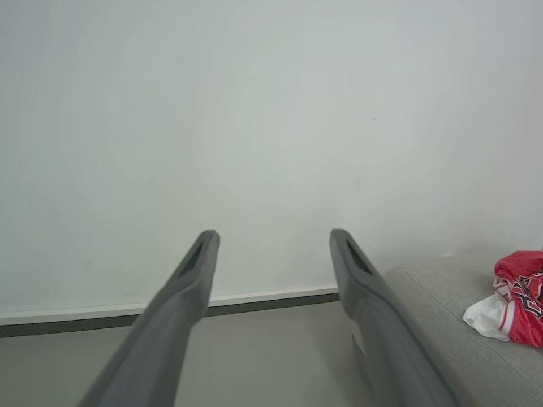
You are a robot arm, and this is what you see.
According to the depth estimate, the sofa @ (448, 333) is 47.7 centimetres from the camera.
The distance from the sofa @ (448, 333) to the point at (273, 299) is 46.9 centimetres.
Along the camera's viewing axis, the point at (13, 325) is 56.1 centimetres out.
